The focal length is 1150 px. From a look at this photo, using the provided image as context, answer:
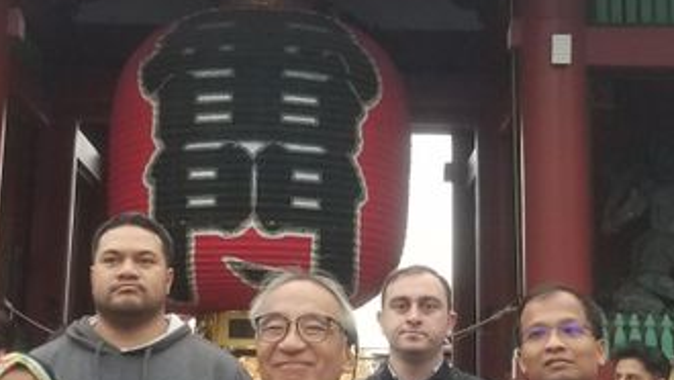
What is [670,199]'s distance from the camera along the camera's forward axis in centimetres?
1024

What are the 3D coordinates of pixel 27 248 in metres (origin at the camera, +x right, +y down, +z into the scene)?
(-3.07, 0.58, 11.36)

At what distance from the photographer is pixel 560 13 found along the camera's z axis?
8588 millimetres

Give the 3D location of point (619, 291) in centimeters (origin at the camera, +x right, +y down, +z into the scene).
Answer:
(241, 86, 985)

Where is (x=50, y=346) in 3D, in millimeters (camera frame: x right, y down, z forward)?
(-800, 436, 3192)

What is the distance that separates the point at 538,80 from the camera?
857cm

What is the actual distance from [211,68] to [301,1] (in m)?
1.13

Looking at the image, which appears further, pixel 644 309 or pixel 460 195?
pixel 460 195

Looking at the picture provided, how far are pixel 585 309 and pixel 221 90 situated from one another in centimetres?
535

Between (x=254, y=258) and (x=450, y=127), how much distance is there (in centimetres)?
465

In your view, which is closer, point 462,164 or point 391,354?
point 391,354

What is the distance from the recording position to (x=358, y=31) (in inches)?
347

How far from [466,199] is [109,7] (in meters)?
4.33

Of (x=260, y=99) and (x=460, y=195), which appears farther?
(x=460, y=195)

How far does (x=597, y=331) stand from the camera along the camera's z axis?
321 centimetres

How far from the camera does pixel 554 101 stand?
8.48m

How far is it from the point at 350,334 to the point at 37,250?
9.32 m

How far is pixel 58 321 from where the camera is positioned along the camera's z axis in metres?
11.6

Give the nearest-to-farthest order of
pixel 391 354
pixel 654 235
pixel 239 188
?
pixel 391 354
pixel 239 188
pixel 654 235

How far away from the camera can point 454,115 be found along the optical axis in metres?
11.9

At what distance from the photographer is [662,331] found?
836 cm

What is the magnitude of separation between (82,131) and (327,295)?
33.8 ft

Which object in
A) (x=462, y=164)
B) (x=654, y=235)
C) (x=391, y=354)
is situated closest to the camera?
(x=391, y=354)
